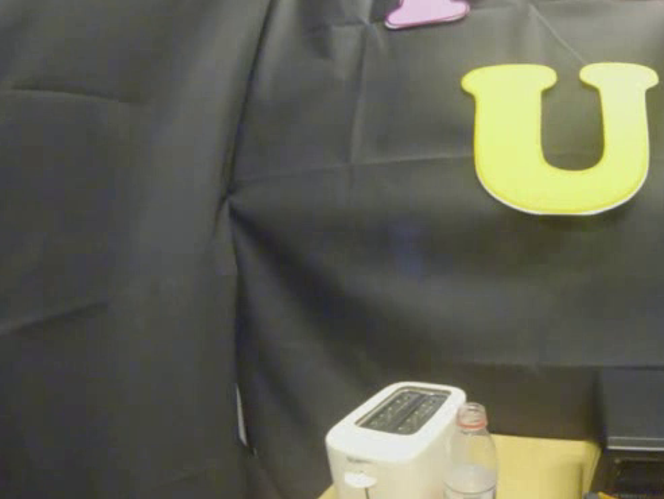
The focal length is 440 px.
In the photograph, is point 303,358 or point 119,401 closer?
point 119,401

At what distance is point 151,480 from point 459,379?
0.650 m

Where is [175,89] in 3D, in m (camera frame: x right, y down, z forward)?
(-0.347, -0.374, 0.798)

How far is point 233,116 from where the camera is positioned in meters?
0.931

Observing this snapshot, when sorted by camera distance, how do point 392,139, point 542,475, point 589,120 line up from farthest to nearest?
point 392,139 → point 589,120 → point 542,475

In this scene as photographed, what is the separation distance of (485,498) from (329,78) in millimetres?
910

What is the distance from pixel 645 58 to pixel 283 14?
0.833 meters

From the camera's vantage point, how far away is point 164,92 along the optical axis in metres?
0.779

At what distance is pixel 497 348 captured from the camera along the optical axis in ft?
2.320

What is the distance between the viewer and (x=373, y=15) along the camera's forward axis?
0.863 meters

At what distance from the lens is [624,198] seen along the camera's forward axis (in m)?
0.598

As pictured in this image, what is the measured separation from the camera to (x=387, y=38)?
838 millimetres

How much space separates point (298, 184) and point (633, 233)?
650 millimetres

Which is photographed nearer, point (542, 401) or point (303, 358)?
point (542, 401)

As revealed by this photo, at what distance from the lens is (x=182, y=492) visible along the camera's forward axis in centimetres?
70.8

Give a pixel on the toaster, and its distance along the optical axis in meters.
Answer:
(392,457), 0.432 meters

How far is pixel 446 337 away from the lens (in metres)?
0.750

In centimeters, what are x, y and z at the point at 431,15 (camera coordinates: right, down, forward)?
(16.1, -59.1, 80.6)
